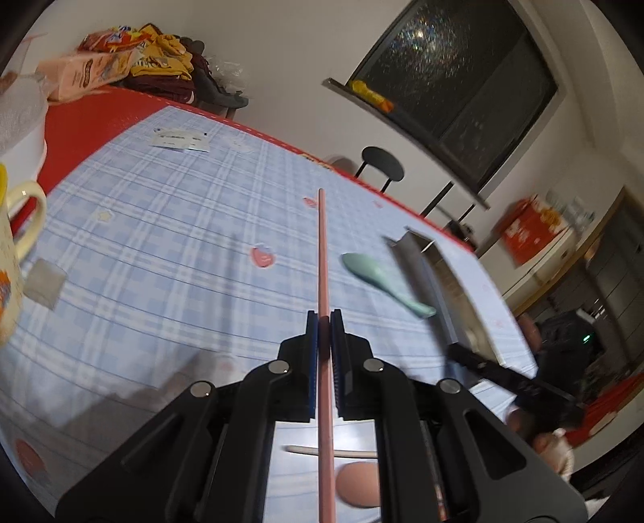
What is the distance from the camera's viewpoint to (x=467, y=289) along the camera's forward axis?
52.2 centimetres

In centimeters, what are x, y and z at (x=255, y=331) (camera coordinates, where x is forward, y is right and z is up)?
(17.8, -5.0, -5.6)

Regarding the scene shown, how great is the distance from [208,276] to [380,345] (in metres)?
0.18

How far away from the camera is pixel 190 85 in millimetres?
508

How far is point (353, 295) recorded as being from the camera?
27.4 cm

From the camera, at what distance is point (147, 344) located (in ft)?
0.40

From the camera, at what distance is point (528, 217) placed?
59.47 inches

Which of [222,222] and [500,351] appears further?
[500,351]

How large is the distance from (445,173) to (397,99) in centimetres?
58.7

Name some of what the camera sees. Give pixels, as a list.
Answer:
- dark window (455, 76)

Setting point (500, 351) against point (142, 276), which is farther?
point (500, 351)

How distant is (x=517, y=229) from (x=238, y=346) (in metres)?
2.23

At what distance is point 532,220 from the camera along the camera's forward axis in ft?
4.81

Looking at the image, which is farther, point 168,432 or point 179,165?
point 179,165

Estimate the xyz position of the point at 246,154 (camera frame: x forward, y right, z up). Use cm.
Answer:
(37.1, -12.3, 17.1)

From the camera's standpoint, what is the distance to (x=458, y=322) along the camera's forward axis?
295mm

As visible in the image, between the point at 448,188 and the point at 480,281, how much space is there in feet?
3.59

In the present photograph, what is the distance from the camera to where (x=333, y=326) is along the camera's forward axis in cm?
10.5
